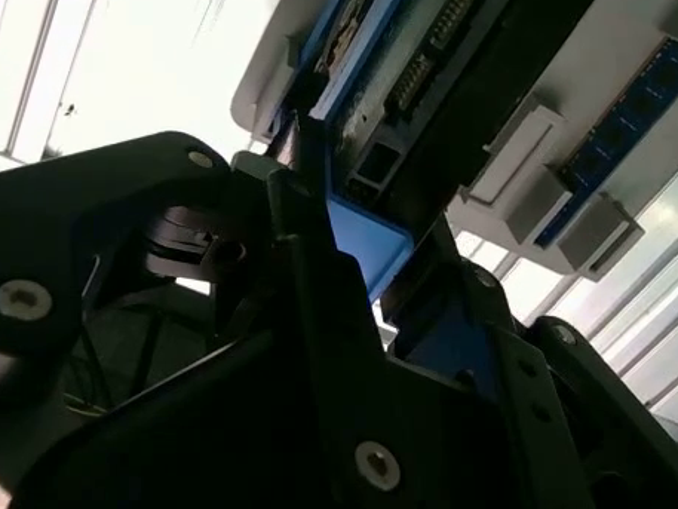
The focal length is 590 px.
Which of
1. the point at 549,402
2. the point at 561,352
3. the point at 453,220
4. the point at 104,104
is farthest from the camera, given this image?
the point at 453,220

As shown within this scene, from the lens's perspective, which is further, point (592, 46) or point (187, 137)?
point (592, 46)

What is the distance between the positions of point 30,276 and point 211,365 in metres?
0.025

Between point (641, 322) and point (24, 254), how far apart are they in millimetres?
371

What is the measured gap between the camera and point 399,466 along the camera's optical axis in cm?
6.7

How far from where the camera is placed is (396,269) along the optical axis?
0.129 meters

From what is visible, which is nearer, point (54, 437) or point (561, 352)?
point (54, 437)

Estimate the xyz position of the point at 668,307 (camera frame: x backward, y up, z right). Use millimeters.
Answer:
(-359, -31, 196)

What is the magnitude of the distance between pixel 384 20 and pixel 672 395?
1.222 ft

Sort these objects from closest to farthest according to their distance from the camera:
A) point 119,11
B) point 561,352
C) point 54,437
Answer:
1. point 54,437
2. point 561,352
3. point 119,11

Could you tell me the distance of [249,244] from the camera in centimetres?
11.2

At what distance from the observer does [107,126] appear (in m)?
0.271

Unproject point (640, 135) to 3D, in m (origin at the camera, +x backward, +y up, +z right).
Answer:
(-0.253, 0.051, 0.129)

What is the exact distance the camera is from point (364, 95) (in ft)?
0.434

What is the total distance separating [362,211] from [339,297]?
0.039 metres

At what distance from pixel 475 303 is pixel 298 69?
137 mm

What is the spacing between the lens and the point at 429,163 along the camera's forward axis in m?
0.117

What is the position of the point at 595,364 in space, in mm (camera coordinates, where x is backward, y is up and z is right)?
(-116, -21, 49)

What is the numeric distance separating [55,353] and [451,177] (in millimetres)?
81

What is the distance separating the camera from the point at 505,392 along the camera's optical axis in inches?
3.50

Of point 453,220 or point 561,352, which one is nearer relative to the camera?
point 561,352

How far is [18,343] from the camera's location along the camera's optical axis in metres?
0.060

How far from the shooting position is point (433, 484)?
0.075 meters
